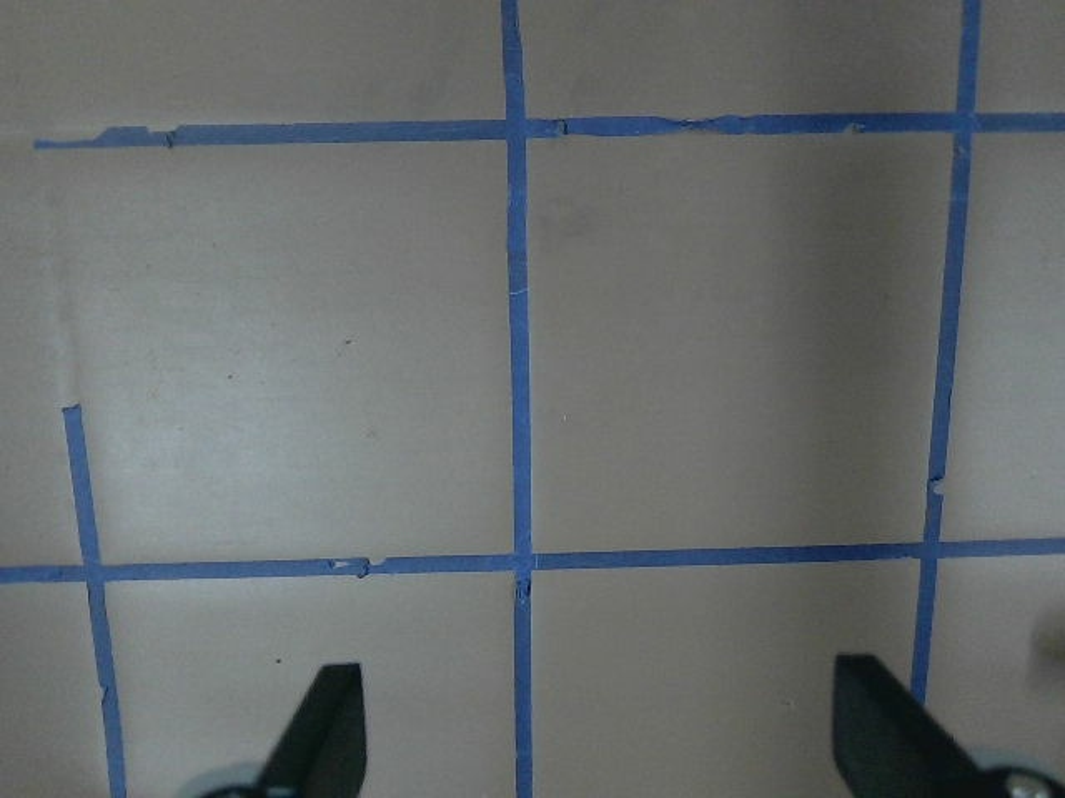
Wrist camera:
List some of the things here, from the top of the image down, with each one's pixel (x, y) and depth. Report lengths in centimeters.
blue tape: [984, 122], 40.9 cm
blue tape: [817, 123], 40.8 cm
blue tape: [461, 130], 40.5 cm
blue tape: [516, 133], 40.6 cm
blue tape: [934, 531], 45.2 cm
blue tape: [89, 541], 44.0 cm
blue tape: [1017, 547], 45.4 cm
blue tape: [784, 554], 45.2 cm
blue tape: [363, 567], 44.7 cm
blue tape: [42, 574], 44.3 cm

